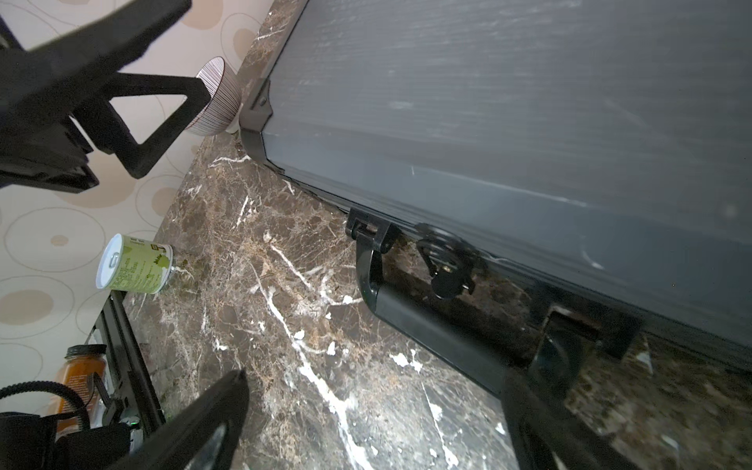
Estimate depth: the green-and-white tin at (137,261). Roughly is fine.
37 cm
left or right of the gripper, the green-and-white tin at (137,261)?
left
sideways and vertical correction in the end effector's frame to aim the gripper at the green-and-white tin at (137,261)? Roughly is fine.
left: 34 cm; down: 11 cm
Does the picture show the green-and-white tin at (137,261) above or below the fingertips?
above
